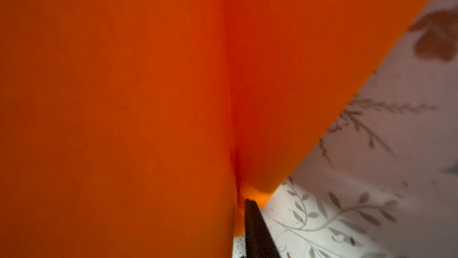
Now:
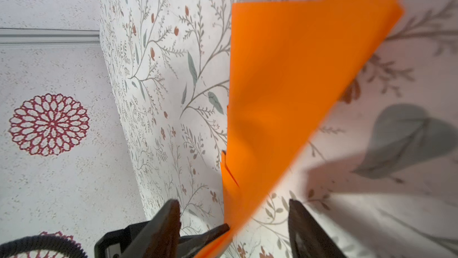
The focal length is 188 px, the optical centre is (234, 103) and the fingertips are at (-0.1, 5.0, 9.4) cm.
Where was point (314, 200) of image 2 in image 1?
[367, 207]
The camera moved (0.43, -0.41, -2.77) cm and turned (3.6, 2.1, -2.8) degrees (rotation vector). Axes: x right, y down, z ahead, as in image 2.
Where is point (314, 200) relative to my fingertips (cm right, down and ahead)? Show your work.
In image 1: (367, 207)
Lens distortion: small
Without the rotation = (367, 207) rotated by (-3.6, -2.1, 2.8) degrees = (356, 227)
Shift in x = 356 - 314 = 42 px
Pixels from centre = 356 - 234 = 122 px
Depth = (focal length * move right - pixels from centre * move ahead) / shift = (188 * 0.43 - 122 * (-2.77)) / 42 = (80.84 - (-337.94)) / 42 = 418.78 / 42 = 10.0 cm
Right of the camera: about 4.2 cm
Down from the camera: about 4.8 cm
Offset = (right, down, depth) - fingertips = (4.2, 4.8, 10.0) - (-0.1, 5.0, 9.4) = (4.3, -0.2, 0.6) cm
Between the fingers? maybe
